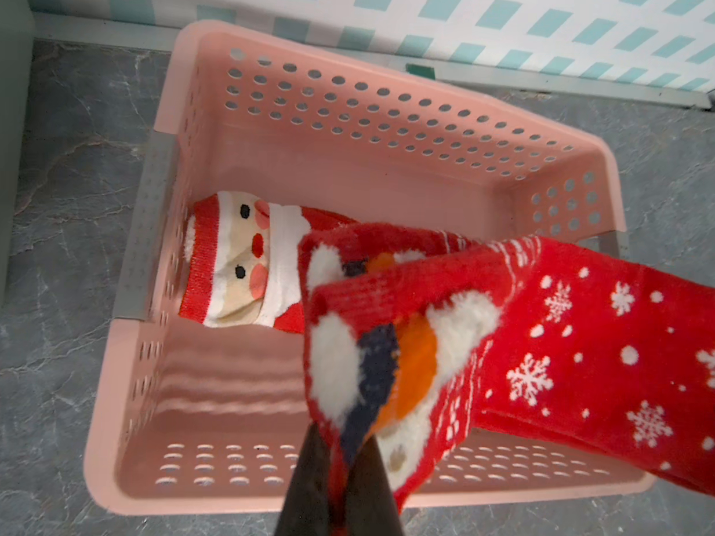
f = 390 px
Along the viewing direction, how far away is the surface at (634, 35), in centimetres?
40.5
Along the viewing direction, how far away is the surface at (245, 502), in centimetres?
16.3
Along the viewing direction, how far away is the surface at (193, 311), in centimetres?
22.1
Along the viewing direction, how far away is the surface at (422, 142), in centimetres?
28.4
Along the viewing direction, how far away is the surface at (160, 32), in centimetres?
27.0
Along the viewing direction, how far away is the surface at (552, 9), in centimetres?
35.0
